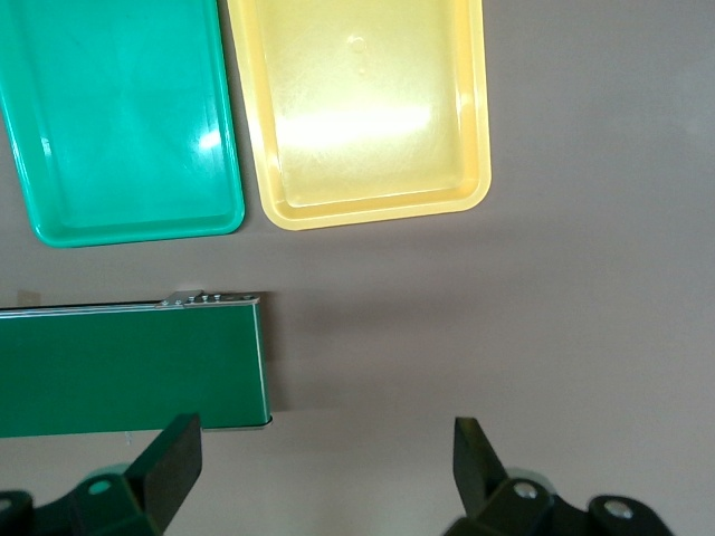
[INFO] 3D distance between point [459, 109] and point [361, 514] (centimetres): 56
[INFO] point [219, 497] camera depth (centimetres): 61
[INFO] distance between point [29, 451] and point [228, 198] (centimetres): 46
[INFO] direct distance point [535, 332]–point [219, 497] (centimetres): 50
